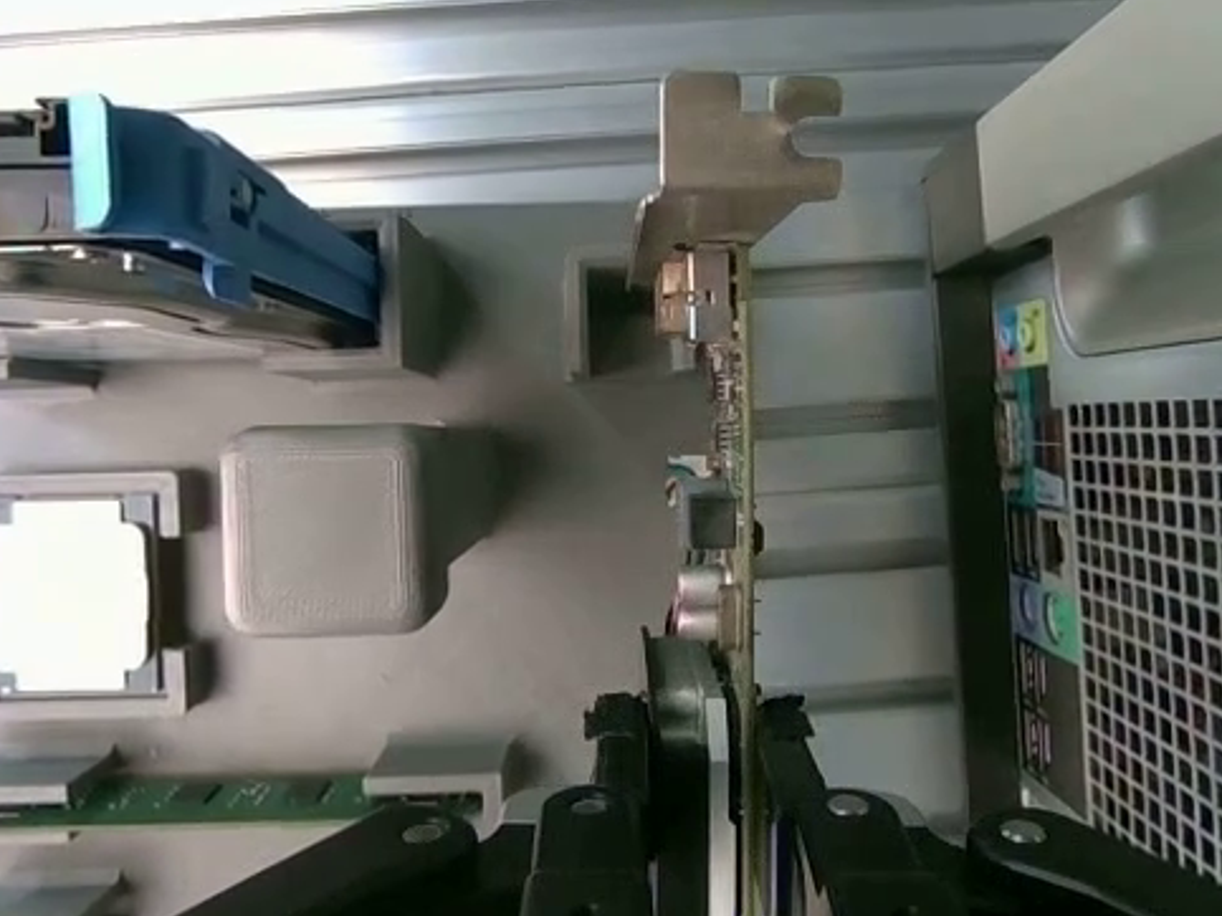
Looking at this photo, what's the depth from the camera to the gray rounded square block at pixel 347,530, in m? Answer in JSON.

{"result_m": 0.136}

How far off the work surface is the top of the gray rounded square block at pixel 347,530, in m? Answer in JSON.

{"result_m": 0.144}

